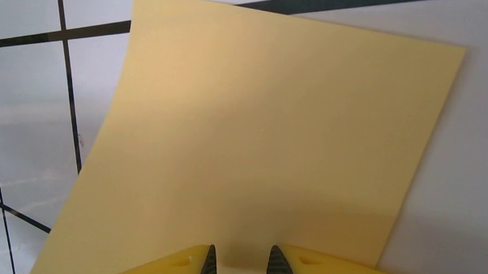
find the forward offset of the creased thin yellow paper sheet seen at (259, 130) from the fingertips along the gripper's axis 11 mm
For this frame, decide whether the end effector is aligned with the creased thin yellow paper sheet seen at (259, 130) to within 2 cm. No
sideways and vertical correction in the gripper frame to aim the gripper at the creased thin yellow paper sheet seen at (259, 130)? 3 mm to the right; 36 mm up
